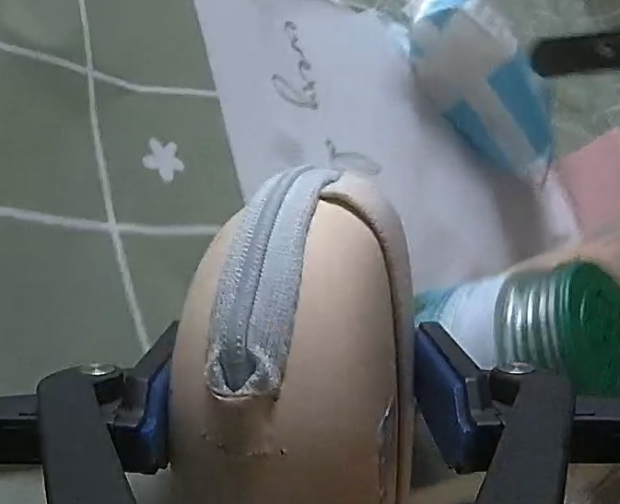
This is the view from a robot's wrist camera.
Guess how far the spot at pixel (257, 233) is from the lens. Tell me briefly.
Estimated at 11.9cm.
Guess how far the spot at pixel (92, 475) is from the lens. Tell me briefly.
Estimated at 7.5cm.
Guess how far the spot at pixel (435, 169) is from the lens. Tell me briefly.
Estimated at 31.4cm.
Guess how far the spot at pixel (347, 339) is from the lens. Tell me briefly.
Estimated at 11.3cm.
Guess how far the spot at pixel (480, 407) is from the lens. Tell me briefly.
Estimated at 10.2cm.
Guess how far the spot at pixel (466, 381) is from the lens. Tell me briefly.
Estimated at 10.7cm.
